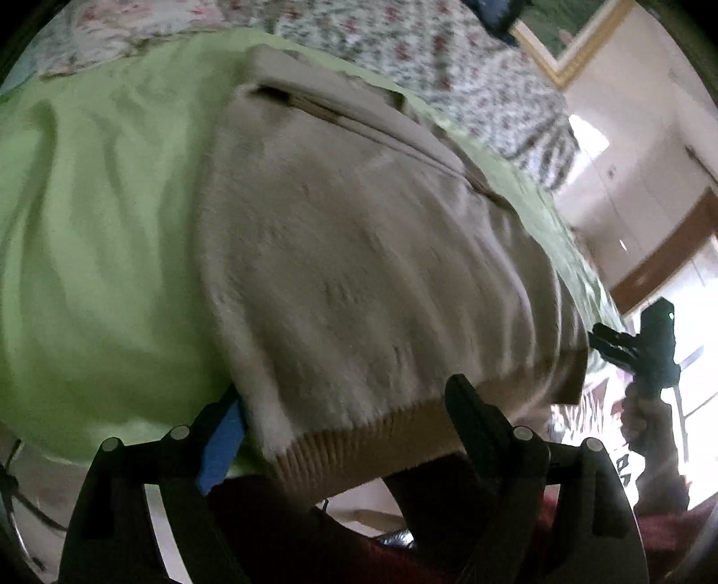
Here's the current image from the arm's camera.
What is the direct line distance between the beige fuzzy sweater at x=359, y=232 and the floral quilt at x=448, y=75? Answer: They're about 26.9 in apart.
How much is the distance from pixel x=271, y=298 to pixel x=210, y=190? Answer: Around 3.0 in.
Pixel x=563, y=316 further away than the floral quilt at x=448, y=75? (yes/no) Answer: no
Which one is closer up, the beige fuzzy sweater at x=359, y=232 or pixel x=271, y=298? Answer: Pixel x=271, y=298, by the look of it.
